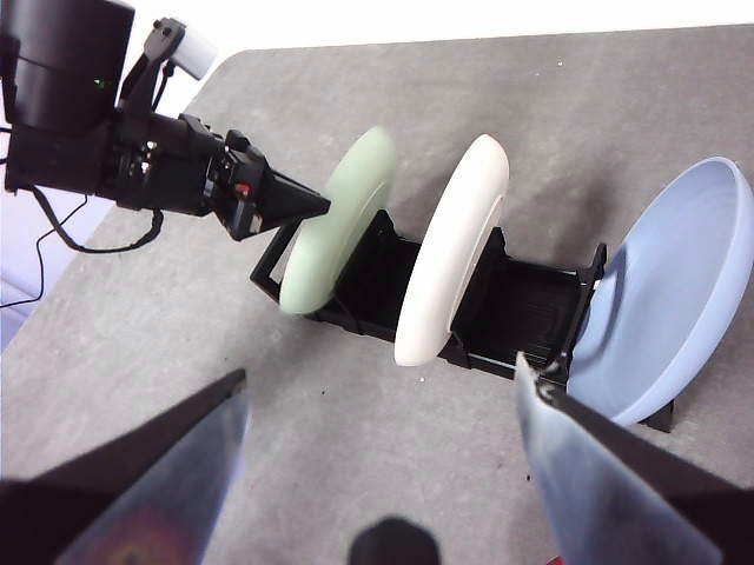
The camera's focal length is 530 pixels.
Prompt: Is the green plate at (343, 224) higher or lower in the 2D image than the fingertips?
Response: higher

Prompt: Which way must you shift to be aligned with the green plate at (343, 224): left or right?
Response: left

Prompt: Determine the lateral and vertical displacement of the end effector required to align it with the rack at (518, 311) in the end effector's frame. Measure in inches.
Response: right: 4.9, down: 5.2

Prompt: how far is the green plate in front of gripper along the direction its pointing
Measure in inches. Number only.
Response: 12.3

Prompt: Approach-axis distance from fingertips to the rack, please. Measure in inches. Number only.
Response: 13.0

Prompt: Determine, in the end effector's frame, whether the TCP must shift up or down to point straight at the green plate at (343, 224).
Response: down

